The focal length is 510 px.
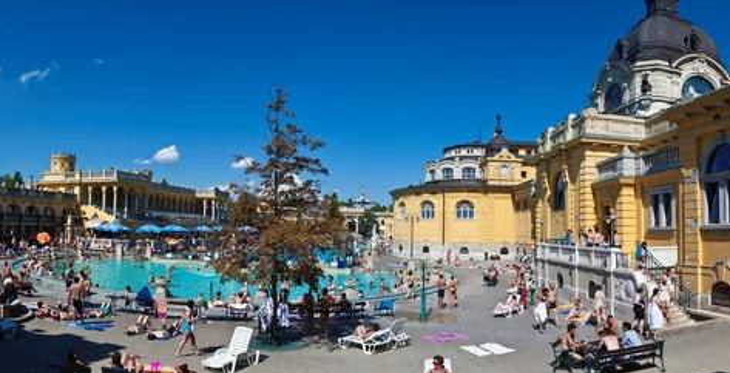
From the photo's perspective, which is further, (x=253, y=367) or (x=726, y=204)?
(x=726, y=204)

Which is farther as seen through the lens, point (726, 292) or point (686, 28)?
point (686, 28)

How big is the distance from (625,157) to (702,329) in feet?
31.6

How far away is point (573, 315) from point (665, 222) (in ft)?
21.4

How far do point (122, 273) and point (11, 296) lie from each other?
20817mm

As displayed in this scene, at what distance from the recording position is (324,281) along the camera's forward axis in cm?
3816

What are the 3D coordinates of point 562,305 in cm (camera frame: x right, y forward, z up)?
(823, 2157, -502)

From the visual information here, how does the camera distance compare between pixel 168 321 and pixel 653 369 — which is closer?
pixel 653 369

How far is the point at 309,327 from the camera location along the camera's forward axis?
51.6ft

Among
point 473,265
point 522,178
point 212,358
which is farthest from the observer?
point 522,178

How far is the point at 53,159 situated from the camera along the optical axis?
249 feet

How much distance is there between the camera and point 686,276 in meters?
18.4

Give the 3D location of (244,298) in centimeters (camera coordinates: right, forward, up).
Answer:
(-469, 1940, -435)

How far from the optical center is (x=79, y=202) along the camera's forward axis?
65.5 m

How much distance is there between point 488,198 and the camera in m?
52.9

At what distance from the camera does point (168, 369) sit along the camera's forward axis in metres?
10.6

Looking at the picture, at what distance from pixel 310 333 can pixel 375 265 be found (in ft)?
100

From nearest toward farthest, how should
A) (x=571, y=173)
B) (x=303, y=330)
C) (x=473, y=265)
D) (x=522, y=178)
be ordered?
(x=303, y=330), (x=571, y=173), (x=473, y=265), (x=522, y=178)

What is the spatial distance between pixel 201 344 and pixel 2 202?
2072 inches

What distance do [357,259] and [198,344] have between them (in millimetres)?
33173

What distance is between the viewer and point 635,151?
2765cm

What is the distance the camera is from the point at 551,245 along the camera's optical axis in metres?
26.0

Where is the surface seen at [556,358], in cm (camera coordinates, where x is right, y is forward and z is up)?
(448, 1210, -405)
